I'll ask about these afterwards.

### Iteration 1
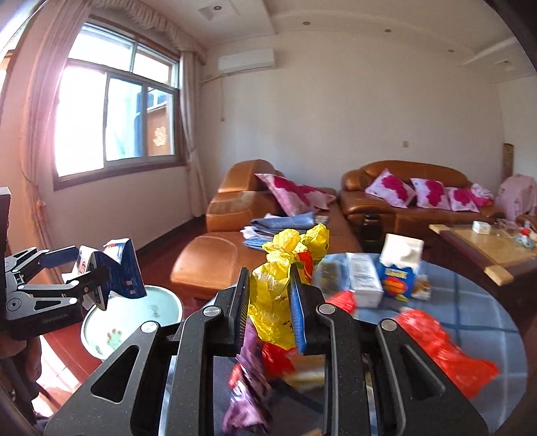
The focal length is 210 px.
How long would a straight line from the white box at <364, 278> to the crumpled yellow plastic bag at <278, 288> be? 0.28 meters
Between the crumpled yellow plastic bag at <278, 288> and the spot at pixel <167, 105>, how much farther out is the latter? 2.13 meters
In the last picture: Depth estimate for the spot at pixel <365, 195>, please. 1.94 meters
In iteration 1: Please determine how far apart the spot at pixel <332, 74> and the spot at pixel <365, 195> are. 1.75 meters

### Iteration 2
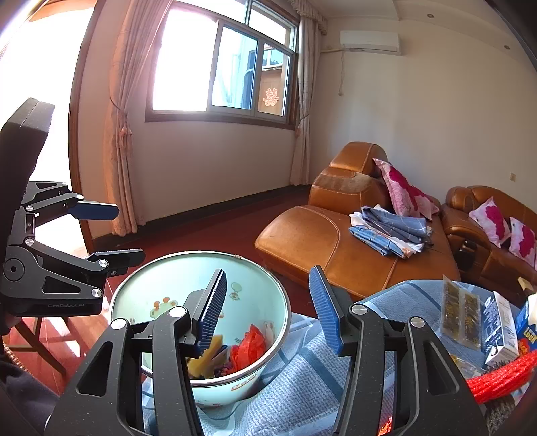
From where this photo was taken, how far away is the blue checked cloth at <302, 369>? 0.14 meters
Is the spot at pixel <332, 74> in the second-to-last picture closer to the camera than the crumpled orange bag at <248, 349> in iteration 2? no
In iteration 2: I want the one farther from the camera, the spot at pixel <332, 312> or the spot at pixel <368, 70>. the spot at pixel <368, 70>

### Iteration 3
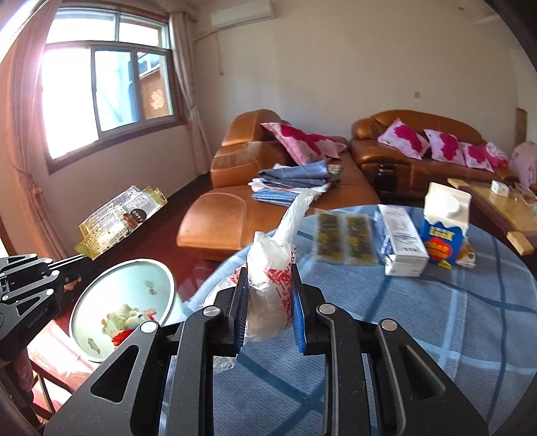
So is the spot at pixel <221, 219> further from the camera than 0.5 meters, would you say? yes
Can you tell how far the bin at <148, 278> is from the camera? 0.35 meters
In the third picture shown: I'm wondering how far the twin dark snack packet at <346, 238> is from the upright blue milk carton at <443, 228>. 0.16 meters
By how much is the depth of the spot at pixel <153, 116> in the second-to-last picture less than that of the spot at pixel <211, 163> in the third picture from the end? 1.69 meters

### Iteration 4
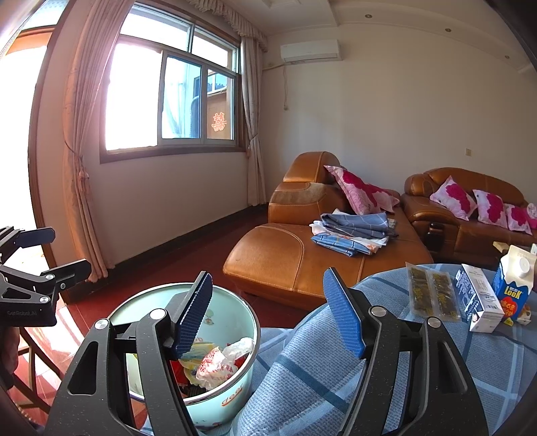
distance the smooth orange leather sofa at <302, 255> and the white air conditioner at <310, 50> 2.67 meters
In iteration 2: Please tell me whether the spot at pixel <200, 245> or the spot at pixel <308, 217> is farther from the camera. the spot at pixel <200, 245>
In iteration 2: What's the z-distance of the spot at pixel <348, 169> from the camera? 1.29 meters
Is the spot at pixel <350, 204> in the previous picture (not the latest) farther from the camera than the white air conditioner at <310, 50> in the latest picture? no
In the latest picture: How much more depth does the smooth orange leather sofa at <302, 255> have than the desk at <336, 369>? 0.75 meters
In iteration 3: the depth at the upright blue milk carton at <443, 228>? 0.21 meters
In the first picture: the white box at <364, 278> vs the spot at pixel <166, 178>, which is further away the spot at pixel <166, 178>
